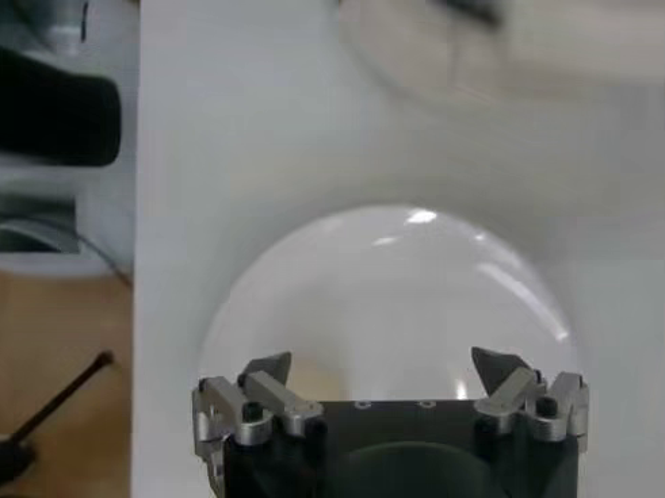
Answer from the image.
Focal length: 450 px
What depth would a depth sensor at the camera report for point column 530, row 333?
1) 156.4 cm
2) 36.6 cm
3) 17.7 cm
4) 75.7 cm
2) 36.6 cm
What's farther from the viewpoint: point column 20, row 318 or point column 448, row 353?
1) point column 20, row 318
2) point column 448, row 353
1) point column 20, row 318
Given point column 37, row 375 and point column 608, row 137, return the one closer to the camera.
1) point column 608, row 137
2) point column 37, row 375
1) point column 608, row 137
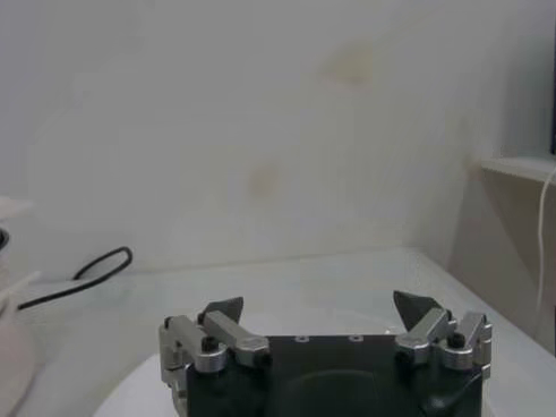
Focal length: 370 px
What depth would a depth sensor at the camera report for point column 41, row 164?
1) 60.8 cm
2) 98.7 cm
1) 60.8 cm
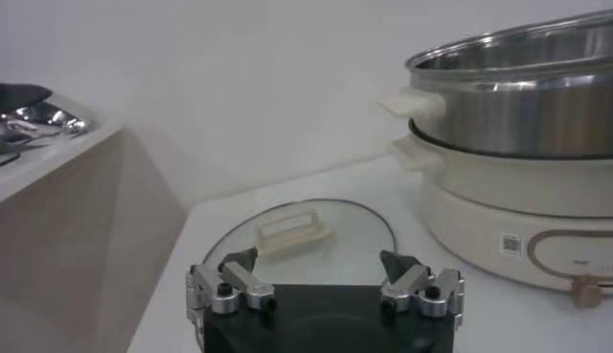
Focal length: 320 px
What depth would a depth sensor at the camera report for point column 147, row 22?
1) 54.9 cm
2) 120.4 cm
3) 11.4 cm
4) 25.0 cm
1) 54.9 cm
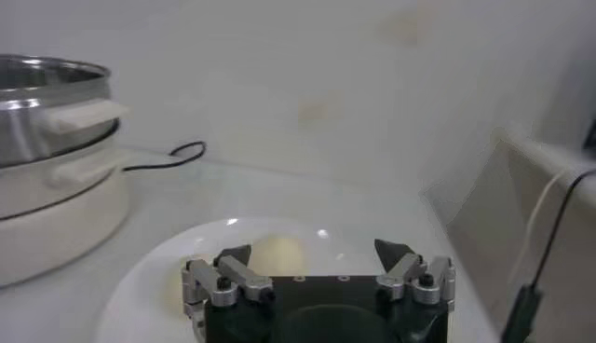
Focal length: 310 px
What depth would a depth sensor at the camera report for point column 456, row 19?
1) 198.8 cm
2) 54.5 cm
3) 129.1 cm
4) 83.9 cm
2) 54.5 cm
